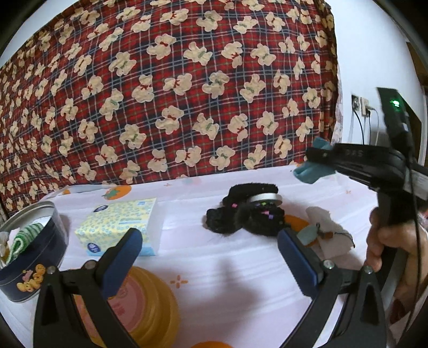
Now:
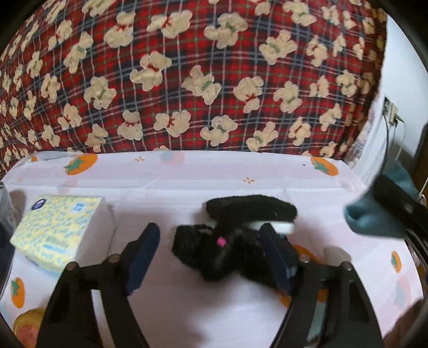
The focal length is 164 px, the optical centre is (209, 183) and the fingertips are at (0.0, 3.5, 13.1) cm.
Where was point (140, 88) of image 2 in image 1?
[164, 132]
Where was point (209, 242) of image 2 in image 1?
[228, 211]
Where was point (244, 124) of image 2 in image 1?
[239, 150]
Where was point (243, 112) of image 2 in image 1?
[237, 141]
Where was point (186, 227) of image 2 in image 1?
[212, 210]
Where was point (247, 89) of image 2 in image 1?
[237, 124]
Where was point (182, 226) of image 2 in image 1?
[209, 210]
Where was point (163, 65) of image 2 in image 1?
[178, 115]
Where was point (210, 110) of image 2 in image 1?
[214, 144]
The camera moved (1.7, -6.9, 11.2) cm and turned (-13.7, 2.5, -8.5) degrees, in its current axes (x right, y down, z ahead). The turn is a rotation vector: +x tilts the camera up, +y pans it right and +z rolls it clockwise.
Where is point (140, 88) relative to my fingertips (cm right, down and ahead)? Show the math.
In image 1: (164, 132)
Lens distortion: too large to triangulate
Depth by eye ≈ 23.9 cm
Right of the camera ≈ -12.2 cm
Down from the camera ≈ -17.0 cm
Offset = (right, down, depth) − fingertips = (-12.2, -17.0, 23.9) − (0.0, 3.5, 13.1) = (-12.2, -20.5, 10.8) cm
Between the fingers? no
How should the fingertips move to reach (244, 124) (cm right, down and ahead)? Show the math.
In image 1: (239, 150)
Lens distortion: too large to triangulate
Depth by eye ≈ 32.6 cm
Right of the camera ≈ 7.4 cm
Down from the camera ≈ -12.4 cm
Offset = (right, down, depth) − fingertips = (7.4, -12.4, 32.6) − (0.0, 3.5, 13.1) = (7.4, -15.9, 19.5) cm
Between the fingers? no
